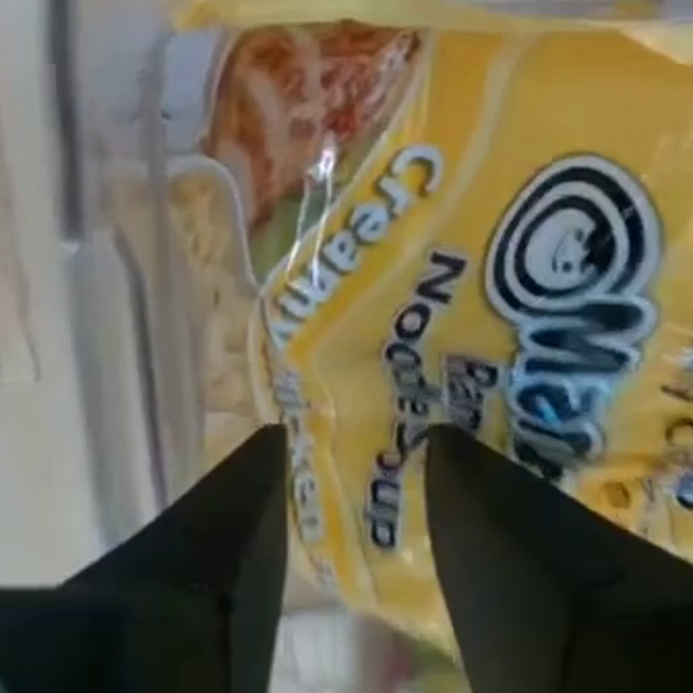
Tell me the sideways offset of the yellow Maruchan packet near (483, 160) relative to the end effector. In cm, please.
right 1.7 cm
